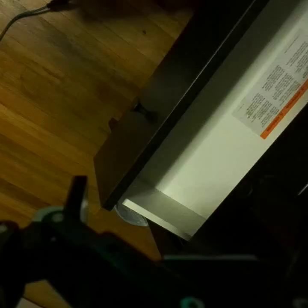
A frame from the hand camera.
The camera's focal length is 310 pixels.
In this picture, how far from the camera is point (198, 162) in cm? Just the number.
70

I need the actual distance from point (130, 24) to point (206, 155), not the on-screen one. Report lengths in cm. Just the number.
83

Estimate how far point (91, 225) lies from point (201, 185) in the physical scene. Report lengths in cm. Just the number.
101

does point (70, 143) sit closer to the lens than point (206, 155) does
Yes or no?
No

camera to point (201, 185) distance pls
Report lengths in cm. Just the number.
72

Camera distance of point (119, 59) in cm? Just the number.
133

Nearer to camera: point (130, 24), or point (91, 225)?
point (130, 24)

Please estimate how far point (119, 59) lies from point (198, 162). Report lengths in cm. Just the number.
80

